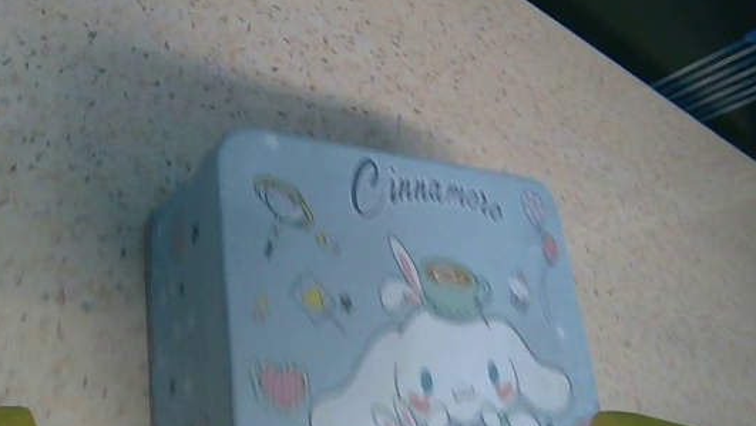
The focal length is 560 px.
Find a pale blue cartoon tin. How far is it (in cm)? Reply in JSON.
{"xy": [373, 382], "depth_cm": 17.3}
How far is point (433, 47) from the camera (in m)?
0.38
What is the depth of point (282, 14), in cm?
30.5
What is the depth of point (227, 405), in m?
0.15
